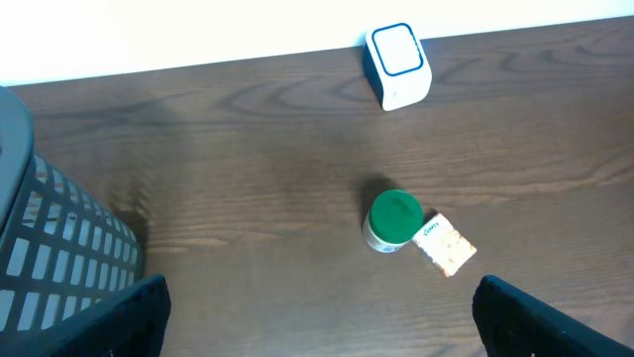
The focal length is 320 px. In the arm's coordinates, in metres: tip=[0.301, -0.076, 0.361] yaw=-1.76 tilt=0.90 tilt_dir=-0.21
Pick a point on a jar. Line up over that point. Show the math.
Jar: at (392, 223)
Where the gripper would land: (311, 322)
Gap right in the picture ~ 0.101 m
Gap up in the picture ~ 0.113 m
Picture right, in the arm's axes = (cos(yaw), sin(yaw)) = (cos(-1.76), sin(-1.76)) = (-0.188, -0.982)
Picture up, in the arm's axes = (-sin(yaw), cos(yaw)) = (0.982, -0.188)
Move = gap right * picture right + gap up * picture up = 0.101 * (-0.188, -0.982) + 0.113 * (0.982, -0.188) = (0.092, -0.120) m
New position = tip + move = (0.301, -0.076) + (0.092, -0.120) = (0.393, -0.196) m
Distance to move = sqrt(0.092**2 + (-0.120)**2) = 0.151 m
Lined up already (within 0.02 m)? 0.151 >= 0.02, so no
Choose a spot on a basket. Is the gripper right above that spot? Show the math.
Basket: at (71, 257)
Where the gripper would land: (311, 322)
Gap right in the picture ~ -0.218 m
Gap up in the picture ~ 0.048 m
Picture right, in the arm's axes = (cos(yaw), sin(yaw)) = (cos(-1.76), sin(-1.76)) = (-0.188, -0.982)
Picture up, in the arm's axes = (-sin(yaw), cos(yaw)) = (0.982, -0.188)
Move = gap right * picture right + gap up * picture up = -0.218 * (-0.188, -0.982) + 0.048 * (0.982, -0.188) = (0.088, 0.205) m
New position = tip + move = (0.301, -0.076) + (0.088, 0.205) = (0.389, 0.129) m
Distance to move = sqrt(0.088**2 + 0.205**2) = 0.223 m
Lined up (within 0.02 m)? 0.223 >= 0.02, so no
